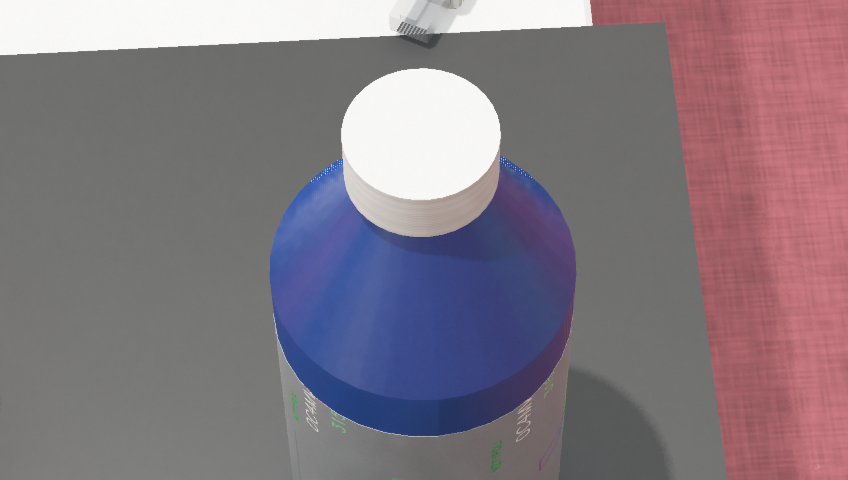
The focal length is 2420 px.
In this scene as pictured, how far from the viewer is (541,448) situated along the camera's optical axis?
1.725 ft

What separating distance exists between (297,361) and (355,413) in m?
0.016

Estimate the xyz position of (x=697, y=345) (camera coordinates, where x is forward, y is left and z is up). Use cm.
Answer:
(61.1, -6.9, -2.7)

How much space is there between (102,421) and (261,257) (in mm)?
61

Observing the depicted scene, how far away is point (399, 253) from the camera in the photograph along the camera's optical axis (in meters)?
0.465

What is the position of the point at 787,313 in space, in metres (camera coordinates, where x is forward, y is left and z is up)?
(1.318, -0.198, -0.040)

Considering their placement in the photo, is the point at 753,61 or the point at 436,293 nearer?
the point at 436,293

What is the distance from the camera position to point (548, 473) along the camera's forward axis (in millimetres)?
544

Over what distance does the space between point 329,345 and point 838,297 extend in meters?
0.877

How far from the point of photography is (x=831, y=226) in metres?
1.347

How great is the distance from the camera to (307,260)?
482 millimetres

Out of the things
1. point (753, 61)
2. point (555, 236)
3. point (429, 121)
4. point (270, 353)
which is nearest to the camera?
point (429, 121)

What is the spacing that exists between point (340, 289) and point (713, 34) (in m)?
0.970

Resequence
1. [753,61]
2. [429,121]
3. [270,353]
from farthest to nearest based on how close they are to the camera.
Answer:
[753,61] → [270,353] → [429,121]

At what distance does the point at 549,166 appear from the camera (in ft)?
2.099

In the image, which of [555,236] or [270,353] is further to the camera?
[270,353]

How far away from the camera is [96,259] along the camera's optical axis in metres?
0.626

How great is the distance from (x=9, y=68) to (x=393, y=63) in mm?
104

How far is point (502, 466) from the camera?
0.515 meters

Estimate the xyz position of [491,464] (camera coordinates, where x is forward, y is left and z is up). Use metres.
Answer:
(0.511, -0.014, -0.047)

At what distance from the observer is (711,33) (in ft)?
4.653

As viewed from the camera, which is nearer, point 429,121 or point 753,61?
point 429,121
